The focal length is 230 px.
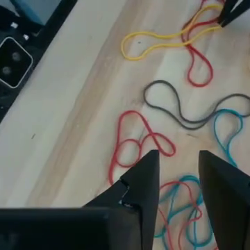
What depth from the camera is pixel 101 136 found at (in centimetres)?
25.0

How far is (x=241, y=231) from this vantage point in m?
0.061

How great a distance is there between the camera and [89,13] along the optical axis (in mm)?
306

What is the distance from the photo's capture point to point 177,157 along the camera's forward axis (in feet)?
0.753

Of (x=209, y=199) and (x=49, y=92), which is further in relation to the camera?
(x=49, y=92)

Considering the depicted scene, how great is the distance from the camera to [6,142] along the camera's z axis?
0.266 meters

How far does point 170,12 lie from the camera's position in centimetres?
28.8

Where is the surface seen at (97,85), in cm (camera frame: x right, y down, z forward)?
(-3.0, -4.5, 27.0)

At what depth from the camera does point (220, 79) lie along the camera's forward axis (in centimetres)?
24.8

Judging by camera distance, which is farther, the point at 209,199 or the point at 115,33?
the point at 115,33

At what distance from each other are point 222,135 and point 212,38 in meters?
0.124

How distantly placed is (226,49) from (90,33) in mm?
171

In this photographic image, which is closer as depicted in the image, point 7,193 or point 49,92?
point 7,193

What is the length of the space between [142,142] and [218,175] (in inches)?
6.42

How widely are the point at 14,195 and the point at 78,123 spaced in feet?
0.311

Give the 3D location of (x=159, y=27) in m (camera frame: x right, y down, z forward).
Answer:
(0.044, -0.124, 0.283)

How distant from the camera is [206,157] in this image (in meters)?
0.093
